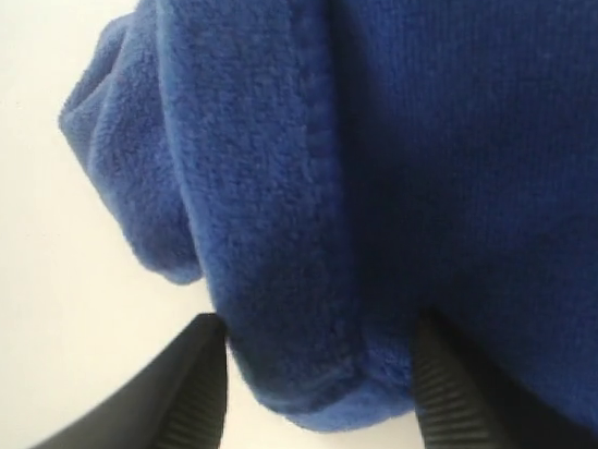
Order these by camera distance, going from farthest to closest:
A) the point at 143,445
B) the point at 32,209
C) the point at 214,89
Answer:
the point at 32,209 > the point at 214,89 > the point at 143,445

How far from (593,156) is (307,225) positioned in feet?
0.177

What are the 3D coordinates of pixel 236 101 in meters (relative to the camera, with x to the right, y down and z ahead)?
(-0.012, -0.023, 0.102)

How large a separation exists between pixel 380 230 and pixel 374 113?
0.085ft

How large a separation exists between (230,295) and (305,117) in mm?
42

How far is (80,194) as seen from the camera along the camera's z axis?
247 mm

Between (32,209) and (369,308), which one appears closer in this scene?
(369,308)

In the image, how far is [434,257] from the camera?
11.4cm

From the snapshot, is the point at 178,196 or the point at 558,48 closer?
the point at 558,48

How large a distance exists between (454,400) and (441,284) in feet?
0.099

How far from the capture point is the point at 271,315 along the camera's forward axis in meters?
0.116

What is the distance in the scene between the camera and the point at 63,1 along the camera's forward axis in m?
0.251

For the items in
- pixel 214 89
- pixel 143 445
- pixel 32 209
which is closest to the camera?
pixel 143 445

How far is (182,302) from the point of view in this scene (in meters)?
0.210

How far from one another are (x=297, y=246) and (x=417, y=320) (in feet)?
0.096

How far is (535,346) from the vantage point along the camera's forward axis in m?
0.108

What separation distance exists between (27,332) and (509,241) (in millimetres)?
246

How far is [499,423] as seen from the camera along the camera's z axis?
75 millimetres

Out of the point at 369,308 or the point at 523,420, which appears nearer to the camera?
the point at 523,420

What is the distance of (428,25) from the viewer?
0.307 ft

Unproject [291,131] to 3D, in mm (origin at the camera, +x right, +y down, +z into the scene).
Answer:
(-1, -18, 102)

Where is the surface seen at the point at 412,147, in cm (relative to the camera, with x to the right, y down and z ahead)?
(2.2, -1.5, 10.5)

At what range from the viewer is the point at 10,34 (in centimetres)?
27.6
